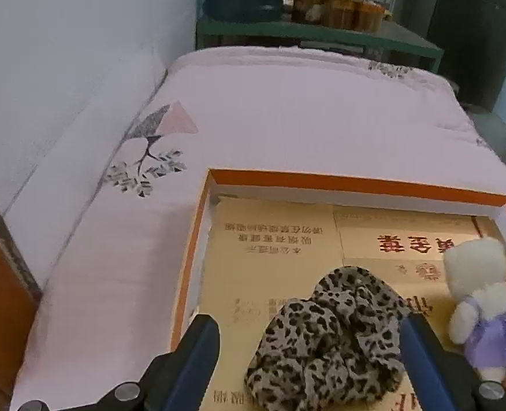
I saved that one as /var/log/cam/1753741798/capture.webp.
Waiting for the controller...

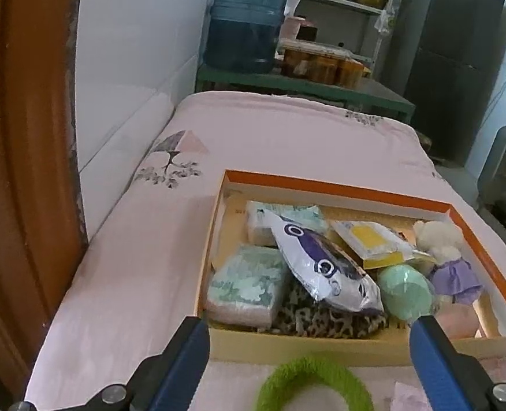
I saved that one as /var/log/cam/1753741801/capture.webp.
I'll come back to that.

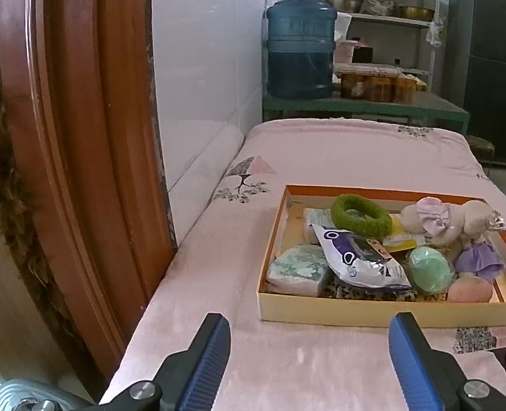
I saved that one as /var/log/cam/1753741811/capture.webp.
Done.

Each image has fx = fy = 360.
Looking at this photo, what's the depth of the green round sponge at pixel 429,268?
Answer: 312 mm
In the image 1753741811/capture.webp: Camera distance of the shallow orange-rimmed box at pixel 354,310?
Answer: 291 mm
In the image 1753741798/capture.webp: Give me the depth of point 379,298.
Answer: 207 mm
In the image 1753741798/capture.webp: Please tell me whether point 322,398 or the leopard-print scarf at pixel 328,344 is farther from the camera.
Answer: The leopard-print scarf at pixel 328,344
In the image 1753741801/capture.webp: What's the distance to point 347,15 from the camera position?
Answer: 2195 mm
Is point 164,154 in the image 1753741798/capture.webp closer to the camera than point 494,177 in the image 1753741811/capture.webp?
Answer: Yep
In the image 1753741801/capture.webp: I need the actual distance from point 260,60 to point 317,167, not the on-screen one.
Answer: 819 mm
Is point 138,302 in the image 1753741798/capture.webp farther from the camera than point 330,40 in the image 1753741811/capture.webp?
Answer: Nope
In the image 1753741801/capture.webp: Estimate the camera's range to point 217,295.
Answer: 244 mm
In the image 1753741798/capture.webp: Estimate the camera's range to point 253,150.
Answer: 388 mm
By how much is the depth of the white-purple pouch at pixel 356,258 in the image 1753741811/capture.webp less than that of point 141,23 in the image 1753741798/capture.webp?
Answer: 161 mm
